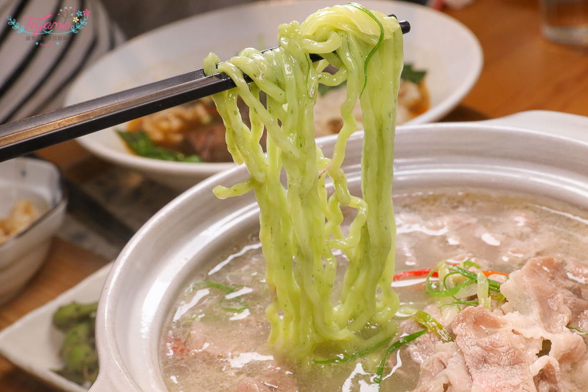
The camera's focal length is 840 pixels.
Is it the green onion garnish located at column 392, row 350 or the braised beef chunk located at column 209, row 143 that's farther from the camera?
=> The braised beef chunk, by depth.
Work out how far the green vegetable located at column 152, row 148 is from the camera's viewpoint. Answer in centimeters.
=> Around 46.1 cm.
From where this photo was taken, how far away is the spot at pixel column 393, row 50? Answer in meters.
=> About 0.283 m from the camera.
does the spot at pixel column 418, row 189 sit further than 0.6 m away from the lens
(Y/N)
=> N
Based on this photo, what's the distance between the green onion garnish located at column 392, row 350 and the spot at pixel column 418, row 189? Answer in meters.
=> I'd say 0.074 m.
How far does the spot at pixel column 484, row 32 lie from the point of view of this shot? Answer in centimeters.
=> Roughly 52.3 cm from the viewpoint.
